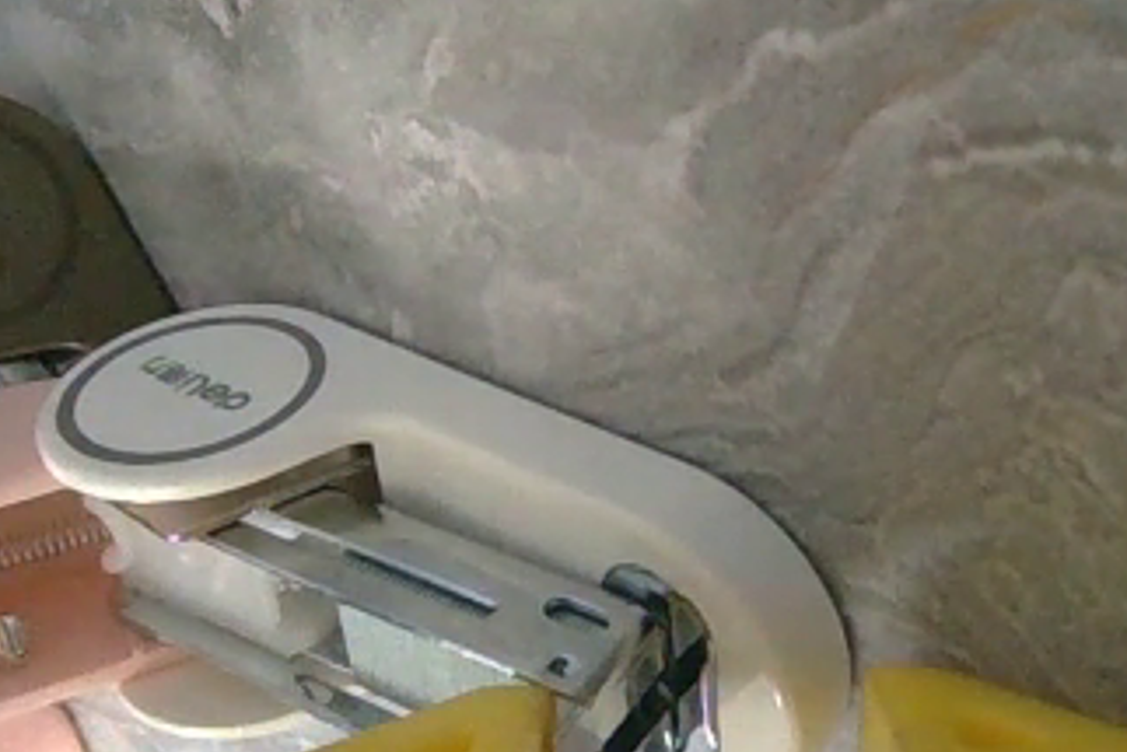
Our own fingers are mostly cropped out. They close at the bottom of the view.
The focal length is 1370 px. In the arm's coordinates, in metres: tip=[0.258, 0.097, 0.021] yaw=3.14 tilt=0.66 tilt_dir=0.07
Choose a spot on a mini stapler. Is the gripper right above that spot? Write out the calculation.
Mini stapler: at (453, 449)
Going straight down, the gripper lands at: (755, 697)
Error right in the image ≈ -0.025 m
Error up in the image ≈ 0.013 m
Image right, in the arm's axes = (cos(yaw), sin(yaw)) = (cos(3.14), sin(3.14)) = (-1.000, 0.002)
Image up, in the arm's axes = (-sin(yaw), cos(yaw)) = (-0.002, -1.000)
Move = error right × image right + error up × image up = -0.025 × (-1.000, 0.002) + 0.013 × (-0.002, -1.000) = (0.025, -0.013) m
Target = tip + move = (0.258, 0.097) + (0.025, -0.013) = (0.283, 0.084) m
Distance to move = √(0.025² + (-0.013)²) = 0.028 m
Lined up (within 0.02 m)? 0.028 ≥ 0.02, so no
